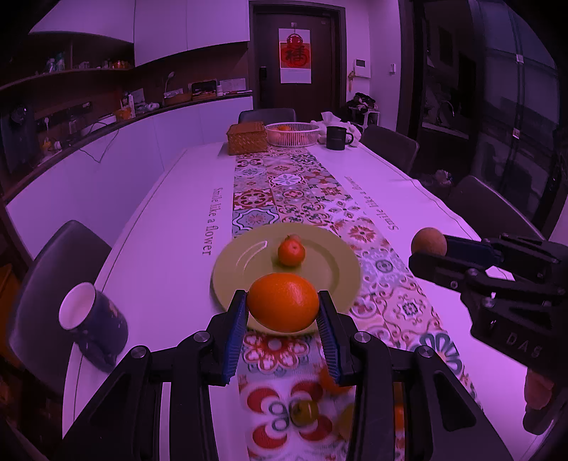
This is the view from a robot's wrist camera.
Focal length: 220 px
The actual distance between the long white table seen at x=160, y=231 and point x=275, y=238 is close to 266 mm.
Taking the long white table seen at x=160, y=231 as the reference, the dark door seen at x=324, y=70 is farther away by 1344 mm.
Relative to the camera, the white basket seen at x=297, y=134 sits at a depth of 820 mm.
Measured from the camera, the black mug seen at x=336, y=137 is 808 mm away.
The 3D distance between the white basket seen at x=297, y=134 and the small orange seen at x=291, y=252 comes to 680 mm.
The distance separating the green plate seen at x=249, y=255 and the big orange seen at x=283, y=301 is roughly 259 mm.
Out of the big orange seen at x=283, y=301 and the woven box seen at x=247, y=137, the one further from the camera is the woven box.
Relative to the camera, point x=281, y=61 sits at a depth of 1670 mm.
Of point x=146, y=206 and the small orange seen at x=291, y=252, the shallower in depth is the small orange seen at x=291, y=252.
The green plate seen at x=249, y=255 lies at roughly 352 mm from the camera.
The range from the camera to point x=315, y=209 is 474 mm.
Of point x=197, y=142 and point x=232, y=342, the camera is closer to point x=232, y=342.
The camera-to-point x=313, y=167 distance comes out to 672 mm.
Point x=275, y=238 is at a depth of 378 mm.
